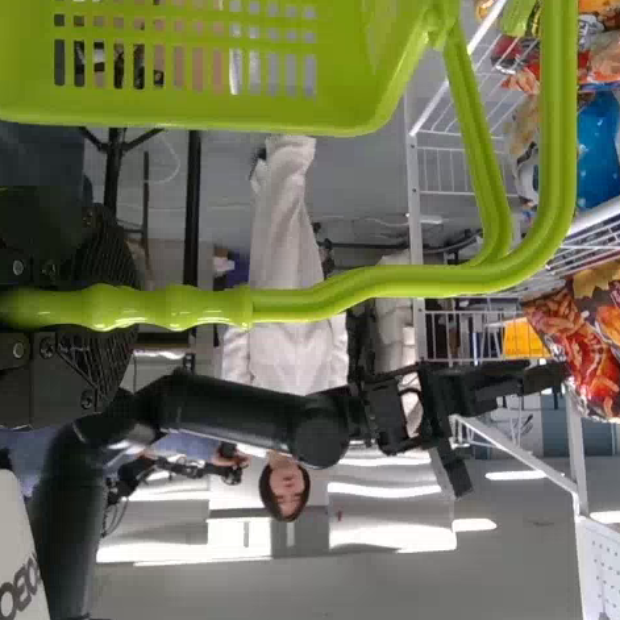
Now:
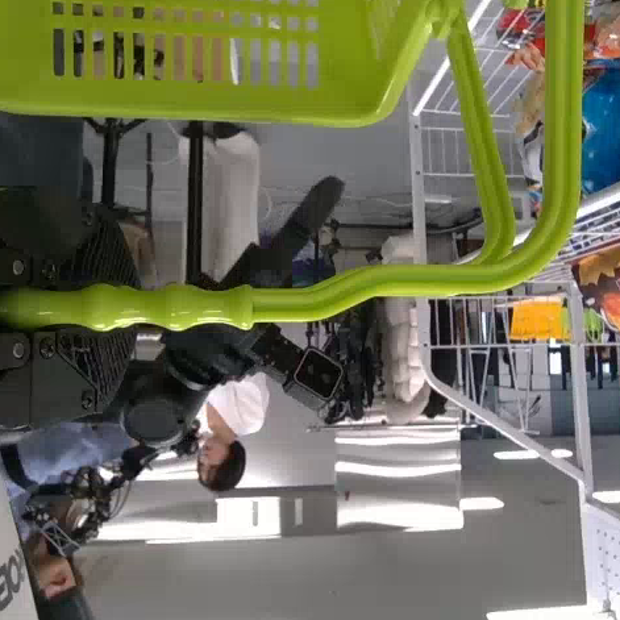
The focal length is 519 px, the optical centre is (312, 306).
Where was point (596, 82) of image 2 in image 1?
[588, 105]
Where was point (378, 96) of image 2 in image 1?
moved
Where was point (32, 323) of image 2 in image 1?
on the gripper
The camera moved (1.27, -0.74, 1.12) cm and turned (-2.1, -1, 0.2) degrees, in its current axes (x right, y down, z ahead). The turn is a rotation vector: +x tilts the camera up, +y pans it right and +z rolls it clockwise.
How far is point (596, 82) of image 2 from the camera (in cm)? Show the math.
Same point in image 1: (588, 105)
Lens distortion: small
Without the rotation = (588, 105) rotated by (2.1, 1, -0.2) degrees = (603, 80)
Disparity in x = 603 - 596 = 7 px, too small to triangulate
Estimated depth ≈ 51.7 cm
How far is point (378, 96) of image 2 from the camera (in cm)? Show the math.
Same point in image 1: it moved, so can't triangulate
Estimated depth ≈ 30.8 cm
